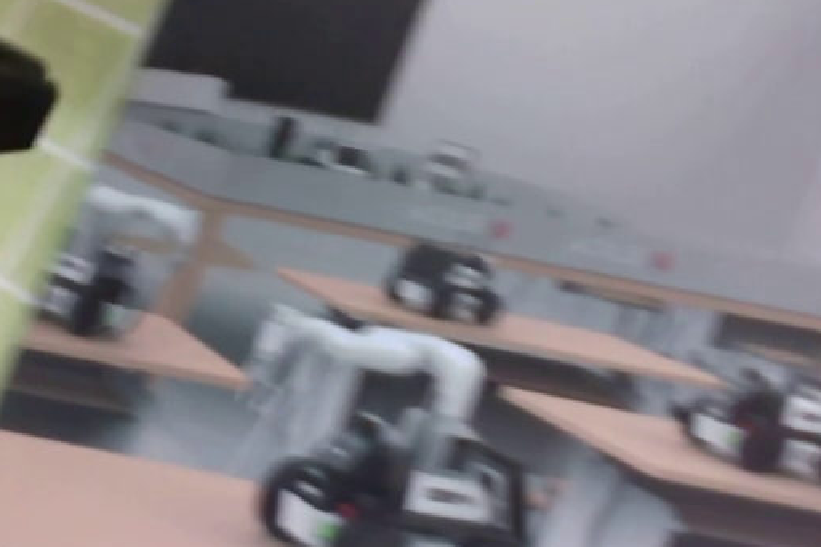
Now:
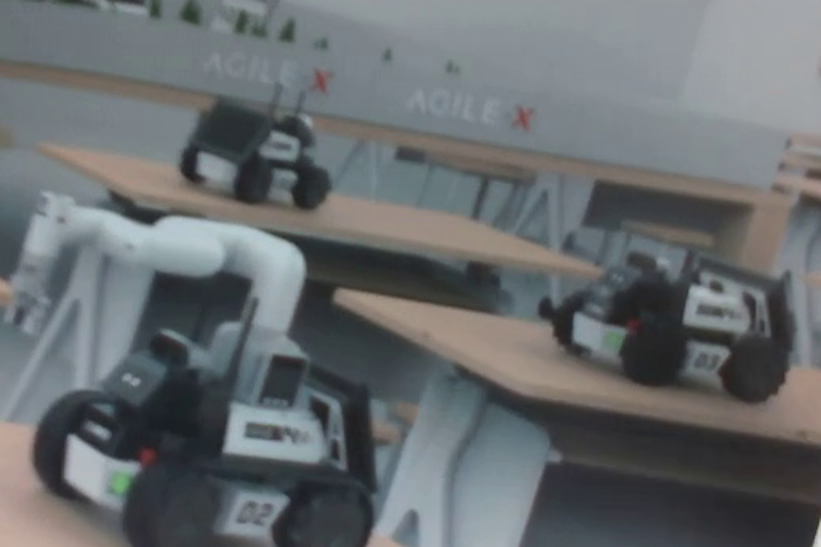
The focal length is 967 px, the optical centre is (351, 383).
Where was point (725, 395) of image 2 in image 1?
[816, 483]
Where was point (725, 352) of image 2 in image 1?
[817, 449]
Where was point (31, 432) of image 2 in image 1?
[252, 486]
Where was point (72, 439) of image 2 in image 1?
[285, 493]
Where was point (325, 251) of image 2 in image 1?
[498, 358]
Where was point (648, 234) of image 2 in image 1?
[760, 354]
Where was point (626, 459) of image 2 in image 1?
[737, 532]
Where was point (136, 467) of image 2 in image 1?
[339, 519]
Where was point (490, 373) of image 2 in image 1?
[627, 458]
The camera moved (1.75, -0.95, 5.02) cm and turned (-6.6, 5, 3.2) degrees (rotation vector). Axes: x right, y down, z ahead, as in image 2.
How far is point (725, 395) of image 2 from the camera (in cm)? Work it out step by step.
Same point in image 1: (816, 483)
Lens distortion: small
Without the rotation = (816, 483) rotated by (6.6, -5, -3.2) degrees = (716, 347)
Disparity in y = 347 - 395 = -48 px
Pixels from centre = 347 - 383 = -36 px
Depth = (focal length * move down - pixels from centre * move ahead) / disparity = (967 * (-0.95) - (-36) * 5.02) / (-48) = (-918.65 - (-180.72)) / (-48) = -737.93 / (-48) = 15.4 cm
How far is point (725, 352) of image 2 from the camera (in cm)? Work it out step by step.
Same point in image 1: (817, 449)
Lens distortion: small
Without the rotation = (817, 449) rotated by (6.6, -5, -3.2) degrees = (717, 314)
Disparity in y = 314 - 352 = -38 px
Pixels from centre = 314 - 383 = -69 px
Depth = (focal length * move down - pixels from centre * move ahead) / disparity = (967 * (-0.95) - (-69) * 5.02) / (-38) = (-918.65 - (-346.38)) / (-38) = -572.27 / (-38) = 15.1 cm
